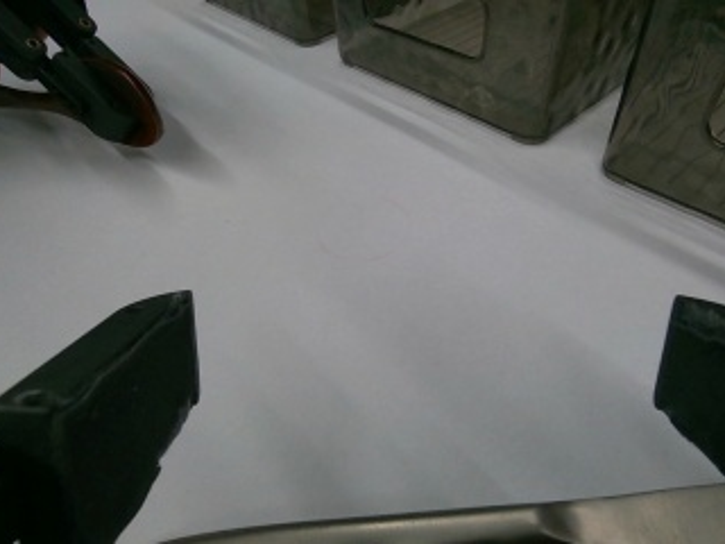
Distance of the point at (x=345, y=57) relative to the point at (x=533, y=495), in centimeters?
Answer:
I'd say 26.5 centimeters.
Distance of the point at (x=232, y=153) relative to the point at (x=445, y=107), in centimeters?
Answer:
I'd say 11.4 centimeters.
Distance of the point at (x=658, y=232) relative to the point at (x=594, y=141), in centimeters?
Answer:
I'd say 6.2 centimeters.
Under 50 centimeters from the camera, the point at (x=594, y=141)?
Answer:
Yes
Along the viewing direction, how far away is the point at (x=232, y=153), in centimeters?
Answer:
Around 25.4 centimeters.
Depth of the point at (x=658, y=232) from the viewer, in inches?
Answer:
The point at (x=658, y=232) sits about 7.2 inches away.
